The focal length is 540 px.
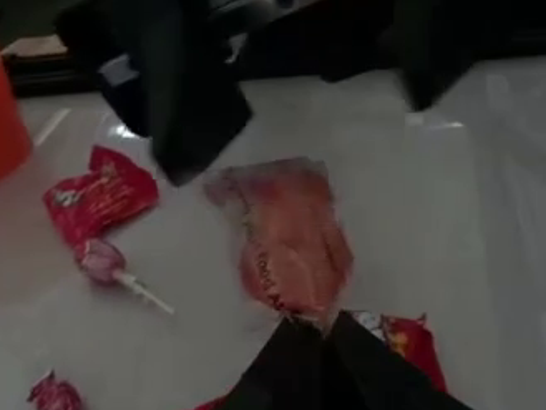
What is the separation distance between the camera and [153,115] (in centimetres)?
13.4

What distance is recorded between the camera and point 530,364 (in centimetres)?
24.1

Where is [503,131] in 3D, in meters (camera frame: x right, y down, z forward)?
(0.166, -0.052, 0.390)

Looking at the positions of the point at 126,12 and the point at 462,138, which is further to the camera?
the point at 462,138

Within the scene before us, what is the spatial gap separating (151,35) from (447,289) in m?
0.203

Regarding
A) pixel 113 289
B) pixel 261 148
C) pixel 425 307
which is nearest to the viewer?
pixel 425 307

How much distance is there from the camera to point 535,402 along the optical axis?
0.226 metres

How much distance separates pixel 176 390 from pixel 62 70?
450 millimetres

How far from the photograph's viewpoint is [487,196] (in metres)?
0.338

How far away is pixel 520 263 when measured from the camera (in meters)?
0.289

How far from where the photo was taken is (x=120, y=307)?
1.037 feet

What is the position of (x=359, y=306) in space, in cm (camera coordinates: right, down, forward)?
(4.6, 5.5, 28.6)

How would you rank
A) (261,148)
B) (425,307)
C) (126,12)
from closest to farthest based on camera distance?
(126,12) < (425,307) < (261,148)

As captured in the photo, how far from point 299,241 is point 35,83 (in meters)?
0.560

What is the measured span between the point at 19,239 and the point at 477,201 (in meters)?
0.317

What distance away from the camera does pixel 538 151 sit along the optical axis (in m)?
0.364

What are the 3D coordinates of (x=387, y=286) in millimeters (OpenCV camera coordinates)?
(63, 45, 294)

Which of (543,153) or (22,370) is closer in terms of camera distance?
(22,370)

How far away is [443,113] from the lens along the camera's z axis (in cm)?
42.2

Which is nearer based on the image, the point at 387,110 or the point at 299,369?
the point at 299,369

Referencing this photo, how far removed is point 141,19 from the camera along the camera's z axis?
164mm

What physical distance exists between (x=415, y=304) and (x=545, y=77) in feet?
0.867
